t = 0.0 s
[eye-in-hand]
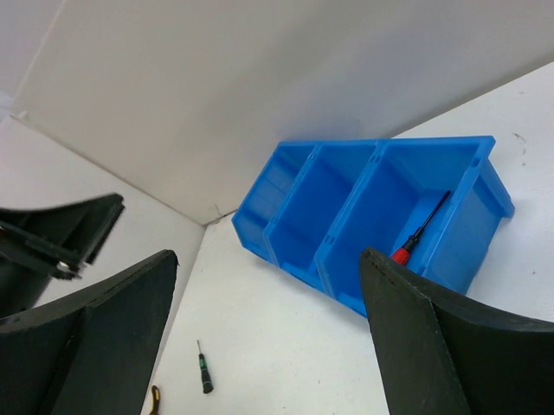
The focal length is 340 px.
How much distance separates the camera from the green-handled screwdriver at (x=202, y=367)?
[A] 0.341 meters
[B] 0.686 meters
B
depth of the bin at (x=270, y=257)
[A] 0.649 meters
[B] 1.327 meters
A
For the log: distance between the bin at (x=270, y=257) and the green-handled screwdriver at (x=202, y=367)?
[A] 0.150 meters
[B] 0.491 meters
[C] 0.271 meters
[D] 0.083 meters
C
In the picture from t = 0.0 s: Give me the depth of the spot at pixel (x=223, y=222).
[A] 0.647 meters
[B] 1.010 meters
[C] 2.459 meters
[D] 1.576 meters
B
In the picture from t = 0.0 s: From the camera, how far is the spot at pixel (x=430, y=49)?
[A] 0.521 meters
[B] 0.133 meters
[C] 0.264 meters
A
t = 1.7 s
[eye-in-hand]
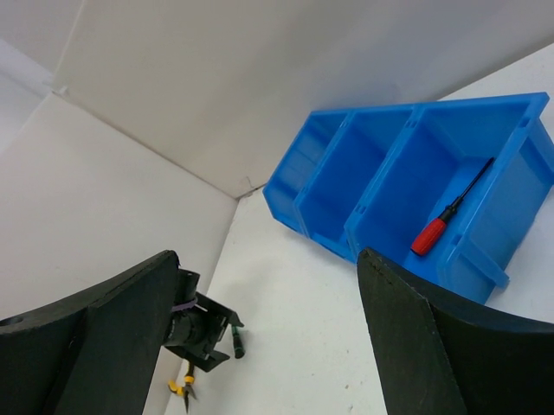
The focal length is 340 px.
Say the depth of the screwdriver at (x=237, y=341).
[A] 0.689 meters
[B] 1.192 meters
A
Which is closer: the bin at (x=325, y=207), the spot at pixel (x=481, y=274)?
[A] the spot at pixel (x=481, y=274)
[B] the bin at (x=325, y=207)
A
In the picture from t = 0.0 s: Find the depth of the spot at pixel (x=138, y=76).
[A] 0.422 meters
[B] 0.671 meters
B
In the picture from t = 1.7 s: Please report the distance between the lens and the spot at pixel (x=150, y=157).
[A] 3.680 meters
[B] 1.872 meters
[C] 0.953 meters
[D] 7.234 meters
C
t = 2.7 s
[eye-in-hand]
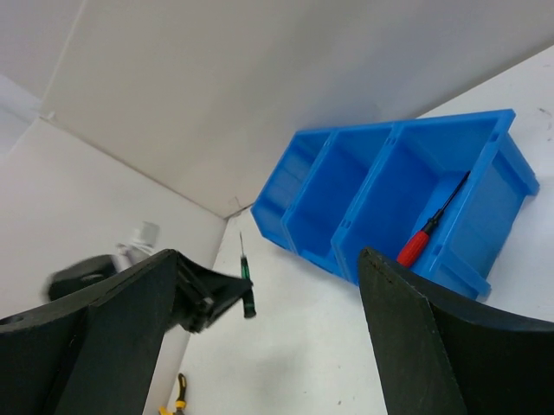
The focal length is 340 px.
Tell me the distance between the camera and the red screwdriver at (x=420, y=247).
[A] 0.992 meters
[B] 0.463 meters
B
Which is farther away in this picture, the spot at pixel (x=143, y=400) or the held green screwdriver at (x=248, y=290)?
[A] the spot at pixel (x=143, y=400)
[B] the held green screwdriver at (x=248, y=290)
B
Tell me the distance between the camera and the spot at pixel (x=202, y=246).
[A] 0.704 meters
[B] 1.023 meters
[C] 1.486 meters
B
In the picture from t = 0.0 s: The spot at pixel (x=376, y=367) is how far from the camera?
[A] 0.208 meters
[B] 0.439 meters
B
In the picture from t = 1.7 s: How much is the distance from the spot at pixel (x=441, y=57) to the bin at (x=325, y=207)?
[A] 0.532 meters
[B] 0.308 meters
B
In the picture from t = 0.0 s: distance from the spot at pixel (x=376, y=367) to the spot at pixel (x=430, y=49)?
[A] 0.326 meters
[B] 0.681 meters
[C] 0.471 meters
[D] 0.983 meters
C
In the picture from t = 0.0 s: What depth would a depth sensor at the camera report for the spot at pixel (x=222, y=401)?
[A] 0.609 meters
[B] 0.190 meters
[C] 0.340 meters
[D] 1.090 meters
A
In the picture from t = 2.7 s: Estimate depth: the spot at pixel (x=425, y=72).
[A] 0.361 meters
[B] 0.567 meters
B
